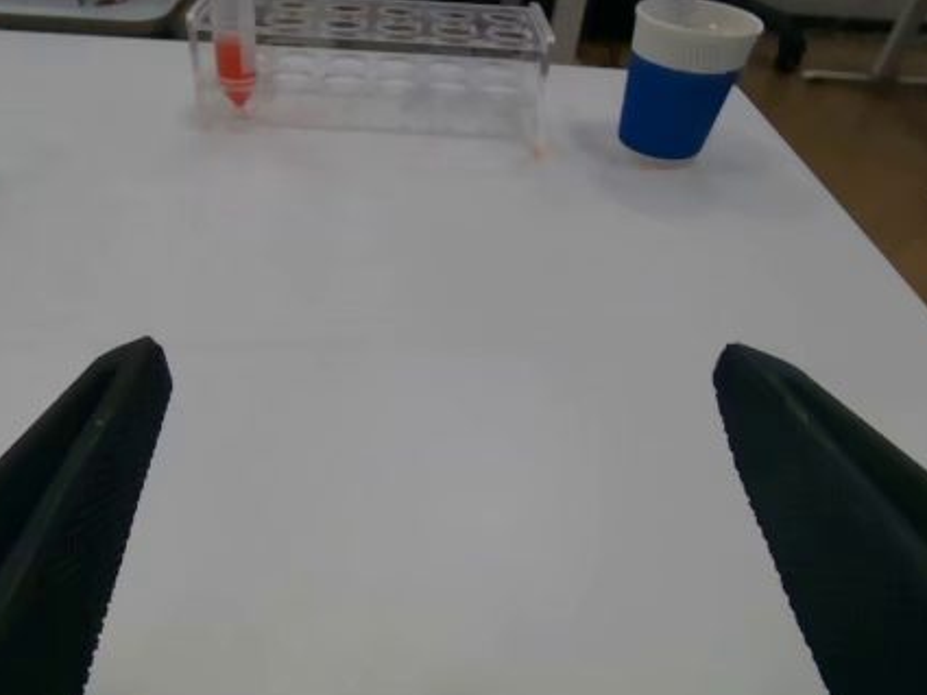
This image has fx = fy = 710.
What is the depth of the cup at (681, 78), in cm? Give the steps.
True size ~ 6.4 cm
Edge pixels: (629, 71), (731, 86)
Size in pixels = sqrt((731 - 629)**2 + (86 - 71)**2) = 103 px
Depth = focal length * true size / size in pixels = 710 * 6.4 / 103 = 44.1 cm
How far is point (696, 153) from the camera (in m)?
0.495
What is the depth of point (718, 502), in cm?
28.5
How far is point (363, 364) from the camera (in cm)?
33.2
